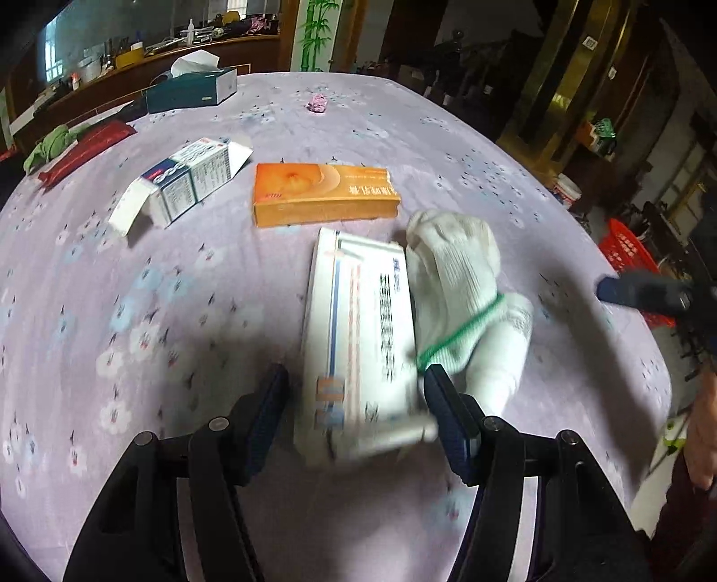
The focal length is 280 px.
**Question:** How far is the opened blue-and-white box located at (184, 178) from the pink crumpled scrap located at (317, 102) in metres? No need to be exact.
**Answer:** My estimate is 0.25 m.

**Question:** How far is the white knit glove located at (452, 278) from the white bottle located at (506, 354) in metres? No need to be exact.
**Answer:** My estimate is 0.05 m.

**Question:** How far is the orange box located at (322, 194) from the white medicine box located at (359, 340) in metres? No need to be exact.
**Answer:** My estimate is 0.10 m.

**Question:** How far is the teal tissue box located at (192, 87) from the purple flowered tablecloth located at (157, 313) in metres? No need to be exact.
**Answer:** My estimate is 0.40 m.

